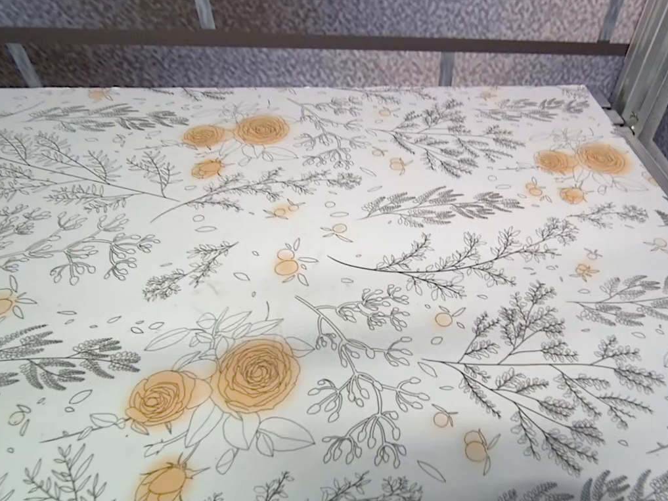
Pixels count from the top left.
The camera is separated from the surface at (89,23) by 0.411 m.
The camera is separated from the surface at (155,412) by 0.205 m.
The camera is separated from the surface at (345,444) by 0.185 m.
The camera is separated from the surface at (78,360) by 0.228 m.
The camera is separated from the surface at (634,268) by 0.238 m.
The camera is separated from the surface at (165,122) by 0.375 m.
